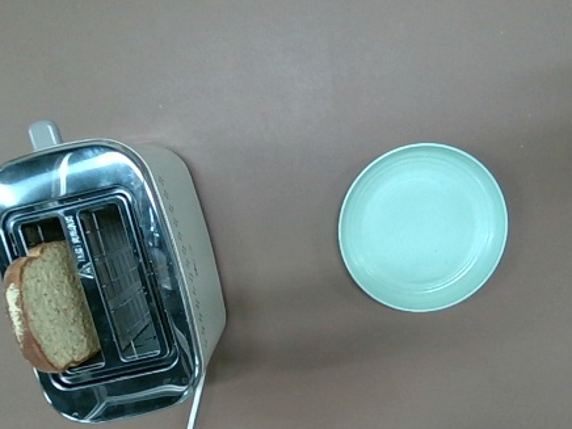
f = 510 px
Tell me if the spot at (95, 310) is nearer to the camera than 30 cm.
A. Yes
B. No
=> B.
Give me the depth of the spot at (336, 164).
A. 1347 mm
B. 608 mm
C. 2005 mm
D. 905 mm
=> B.
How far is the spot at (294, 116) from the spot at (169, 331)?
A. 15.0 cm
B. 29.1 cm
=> B.
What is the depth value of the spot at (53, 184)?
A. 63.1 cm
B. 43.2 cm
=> B.
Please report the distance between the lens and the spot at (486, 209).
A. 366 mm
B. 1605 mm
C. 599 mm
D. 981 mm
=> C.
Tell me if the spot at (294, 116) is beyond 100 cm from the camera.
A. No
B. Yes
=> A.
